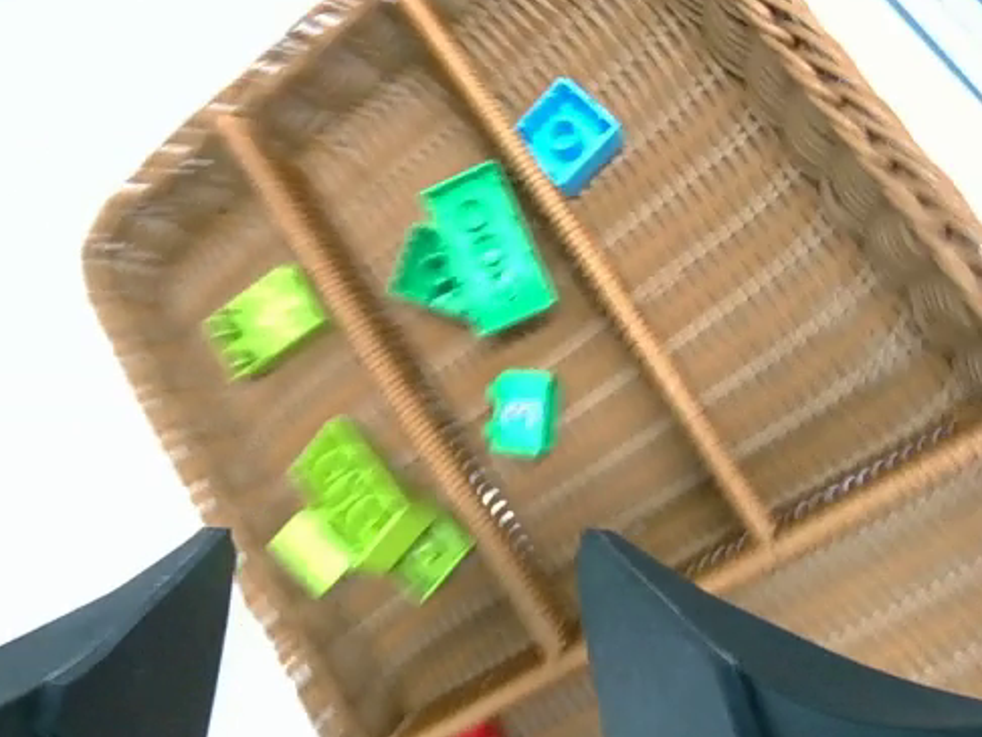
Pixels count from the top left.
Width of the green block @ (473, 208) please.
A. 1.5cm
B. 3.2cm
B.
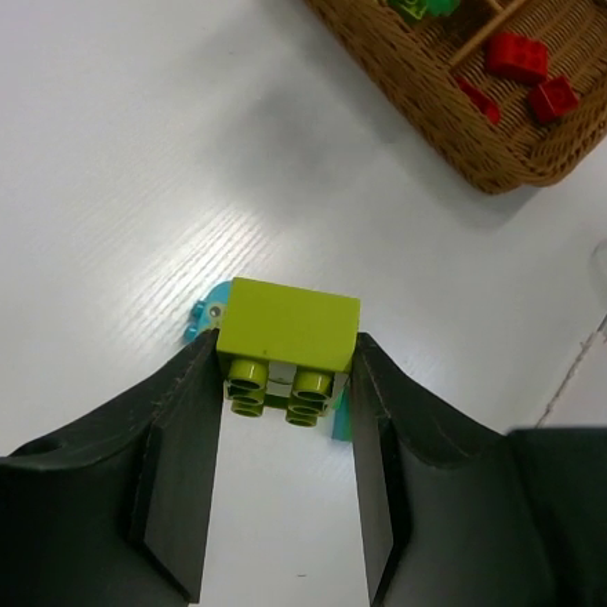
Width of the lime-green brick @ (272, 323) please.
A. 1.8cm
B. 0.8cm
A.
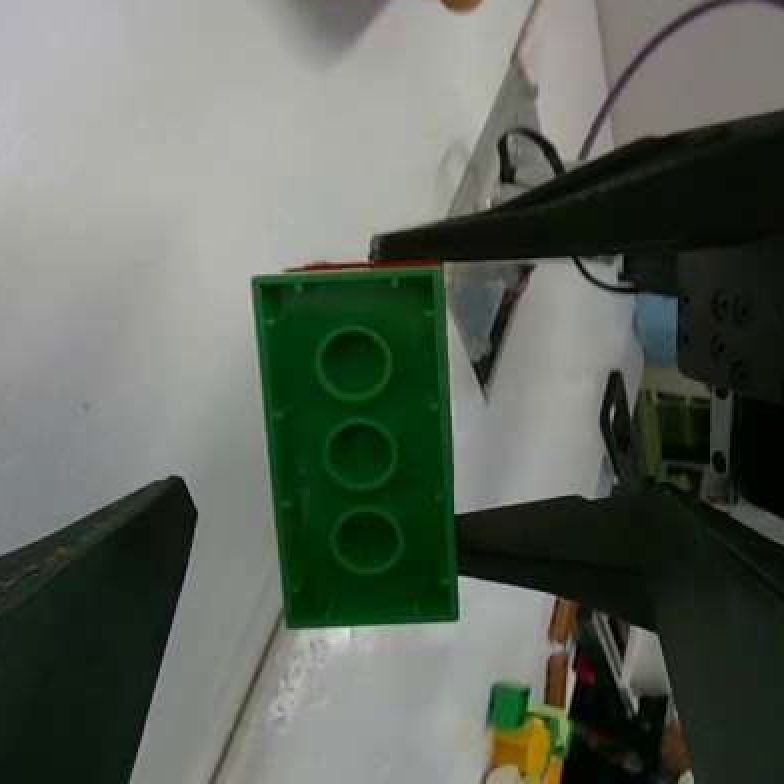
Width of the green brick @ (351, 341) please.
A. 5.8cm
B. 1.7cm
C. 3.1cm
C.
